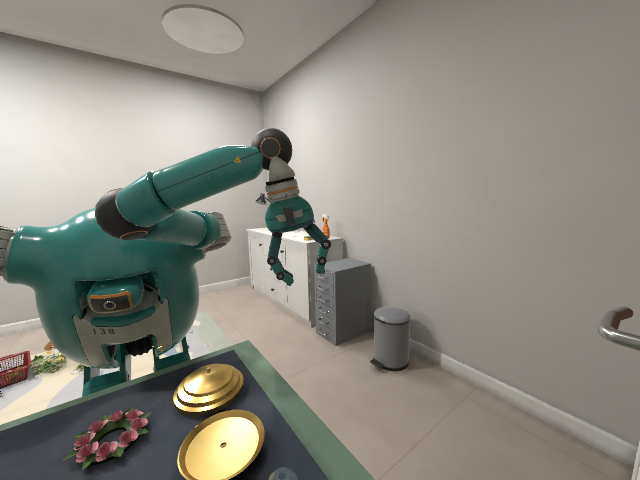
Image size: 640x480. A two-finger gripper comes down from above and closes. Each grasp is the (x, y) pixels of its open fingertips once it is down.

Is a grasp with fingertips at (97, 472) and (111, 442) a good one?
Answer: Yes

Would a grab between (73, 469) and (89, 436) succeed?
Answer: No

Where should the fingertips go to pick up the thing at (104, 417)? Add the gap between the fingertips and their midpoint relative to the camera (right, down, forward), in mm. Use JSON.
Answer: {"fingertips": [[55, 465], [106, 440]], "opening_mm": 58, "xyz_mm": [-359, 320, 400]}

